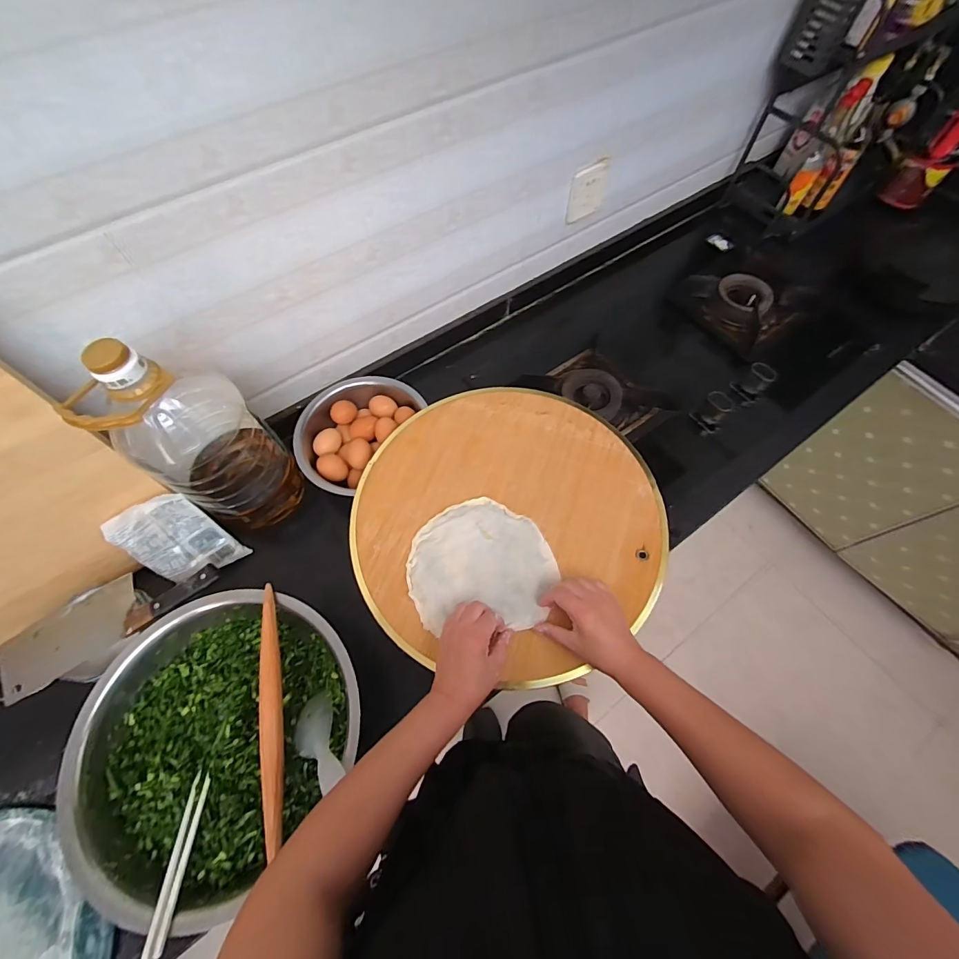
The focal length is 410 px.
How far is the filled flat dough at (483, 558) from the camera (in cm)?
57.2
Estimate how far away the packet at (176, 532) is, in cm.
62.9
